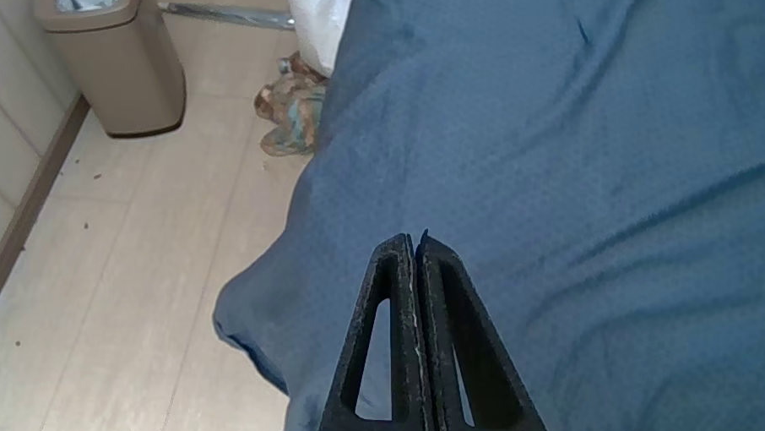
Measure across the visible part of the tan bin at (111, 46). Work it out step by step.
Real size ≈ 22.2 cm
Endpoints: (65, 63), (165, 27)
Size in pixels = √((165 − 65)² + (63 − 27)²) = 106 px
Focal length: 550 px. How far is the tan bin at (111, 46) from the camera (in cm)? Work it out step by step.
Depth = focal length × real size ÷ size in pixels = 550 × 22.2 ÷ 106 = 115.2 cm
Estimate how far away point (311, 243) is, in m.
0.401
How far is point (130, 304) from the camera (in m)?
1.173
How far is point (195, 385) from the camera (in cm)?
109.5
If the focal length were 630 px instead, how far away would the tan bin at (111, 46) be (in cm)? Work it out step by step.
Depth = focal length × real size ÷ size in pixels = 630 × 22.2 ÷ 106 = 131.9 cm
